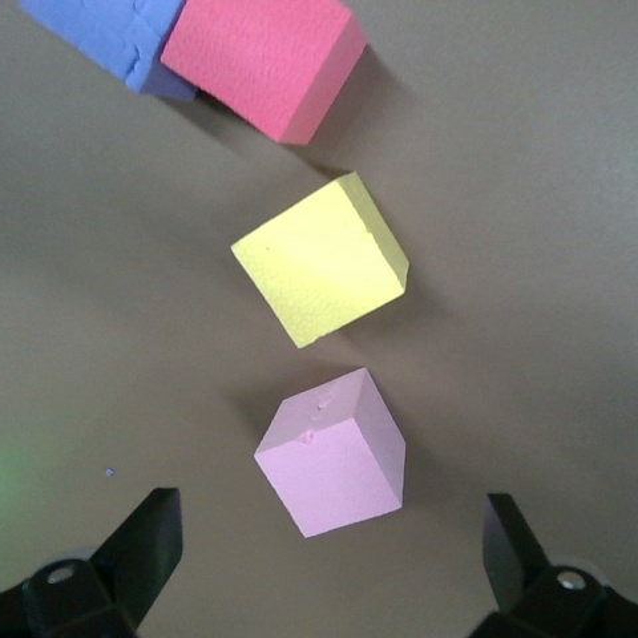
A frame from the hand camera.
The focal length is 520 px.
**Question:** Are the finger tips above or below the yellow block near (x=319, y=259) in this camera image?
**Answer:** below

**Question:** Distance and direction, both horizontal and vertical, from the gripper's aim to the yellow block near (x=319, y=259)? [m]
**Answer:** left by 0.011 m / up by 0.085 m

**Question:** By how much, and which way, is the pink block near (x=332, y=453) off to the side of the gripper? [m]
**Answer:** left by 0.007 m

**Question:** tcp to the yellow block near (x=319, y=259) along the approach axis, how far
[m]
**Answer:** around 0.077 m

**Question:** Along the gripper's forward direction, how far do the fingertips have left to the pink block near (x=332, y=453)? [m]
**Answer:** around 0.102 m

